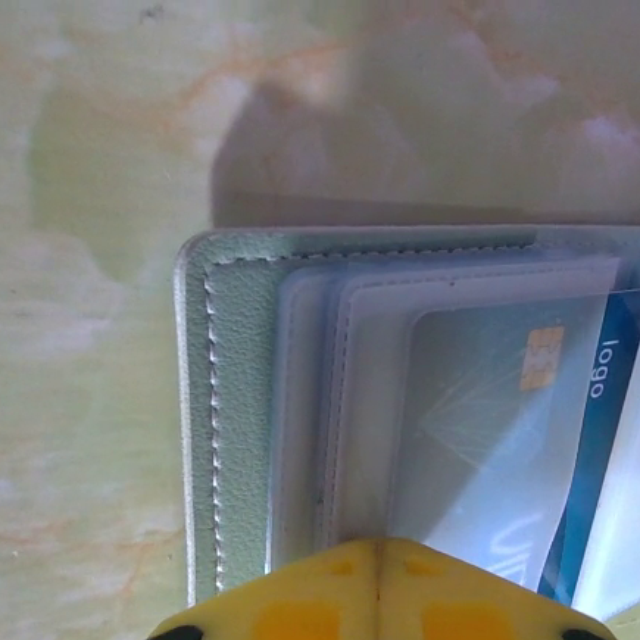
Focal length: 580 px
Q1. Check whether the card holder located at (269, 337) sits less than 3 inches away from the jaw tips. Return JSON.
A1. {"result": true}

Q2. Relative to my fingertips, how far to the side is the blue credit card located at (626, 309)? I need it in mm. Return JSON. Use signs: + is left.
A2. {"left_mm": -45}

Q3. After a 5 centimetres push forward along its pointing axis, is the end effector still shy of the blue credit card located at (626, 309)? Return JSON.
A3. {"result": false}

